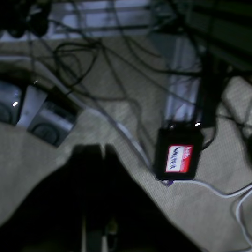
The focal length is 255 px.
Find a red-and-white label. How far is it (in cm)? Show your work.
Location: (177, 154)
Edge pixels: (166, 157), (190, 160)
Size in pixels = √((190 - 166)² + (160 - 157)²) = 24 px
Real size ≈ 5.9 cm
Distance from the camera = focal length · real size / size in pixels = 255 · 5.9 / 24 = 62.7 cm
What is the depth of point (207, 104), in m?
0.58
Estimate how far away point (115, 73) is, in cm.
60.3
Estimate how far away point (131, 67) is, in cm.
59.3
